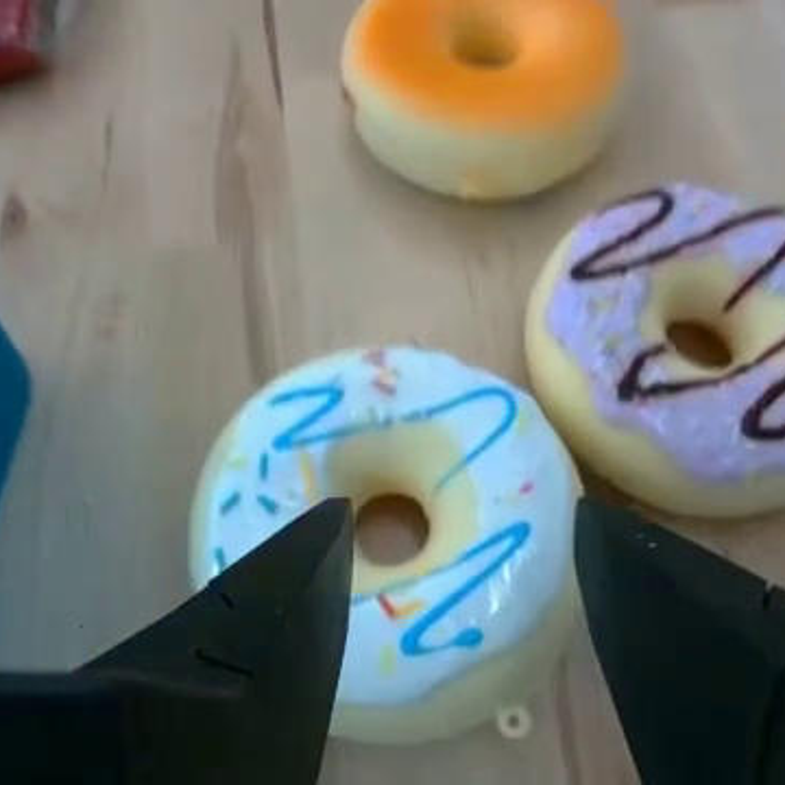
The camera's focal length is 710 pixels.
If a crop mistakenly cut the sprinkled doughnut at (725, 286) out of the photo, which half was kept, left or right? Left.
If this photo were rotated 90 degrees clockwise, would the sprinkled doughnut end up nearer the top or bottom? Bottom.
